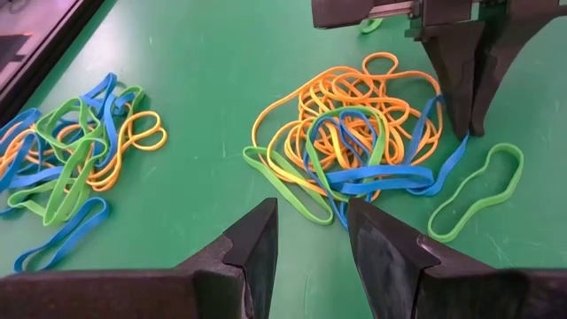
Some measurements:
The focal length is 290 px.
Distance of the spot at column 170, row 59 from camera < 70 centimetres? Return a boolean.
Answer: true
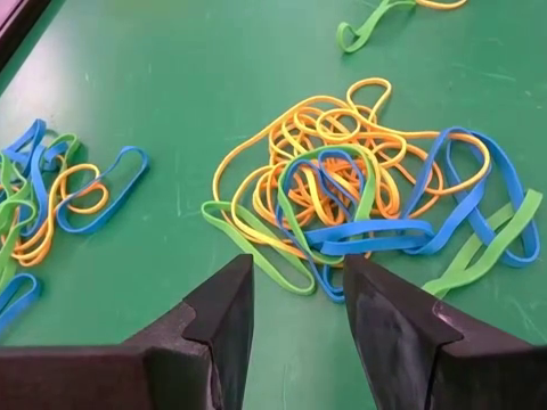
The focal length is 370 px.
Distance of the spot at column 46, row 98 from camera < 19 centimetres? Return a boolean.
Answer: false
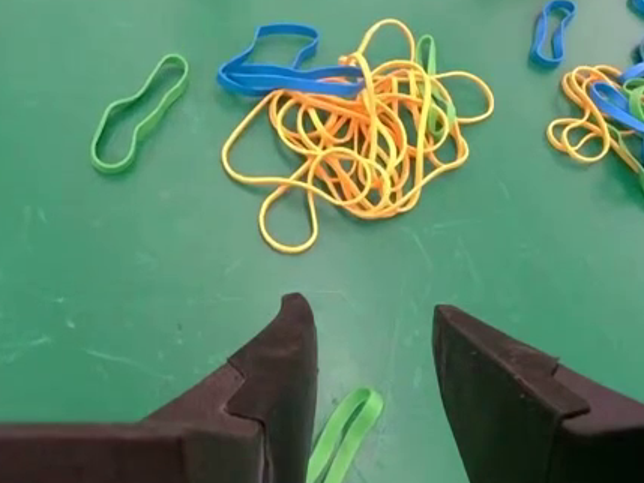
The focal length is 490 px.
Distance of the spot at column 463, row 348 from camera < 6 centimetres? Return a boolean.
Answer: false
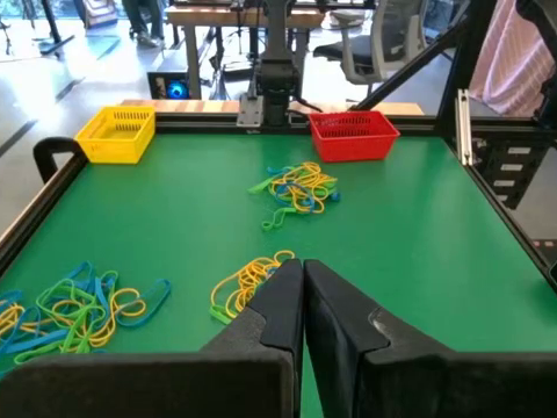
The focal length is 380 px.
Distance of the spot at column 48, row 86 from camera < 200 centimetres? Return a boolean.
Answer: false
